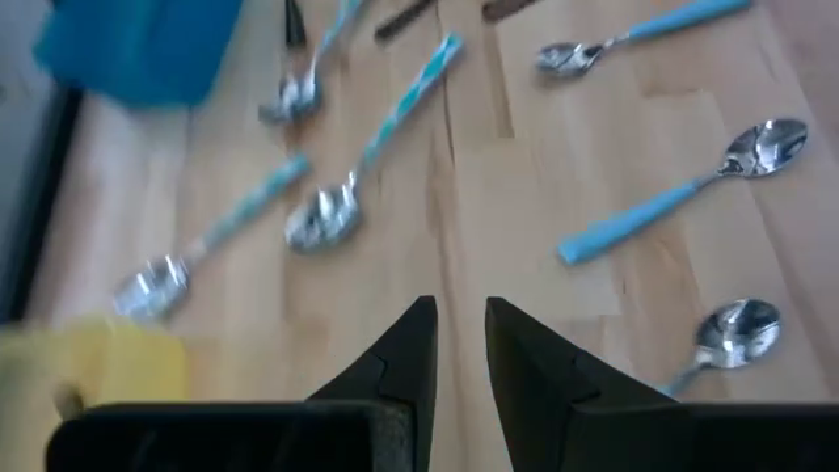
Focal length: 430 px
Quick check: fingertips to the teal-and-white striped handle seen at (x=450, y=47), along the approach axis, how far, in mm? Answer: 254 mm
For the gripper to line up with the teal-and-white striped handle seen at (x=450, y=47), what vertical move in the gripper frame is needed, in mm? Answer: Up 83 mm
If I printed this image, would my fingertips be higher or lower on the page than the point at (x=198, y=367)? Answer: Higher
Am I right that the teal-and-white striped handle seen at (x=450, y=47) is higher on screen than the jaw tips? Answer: Yes
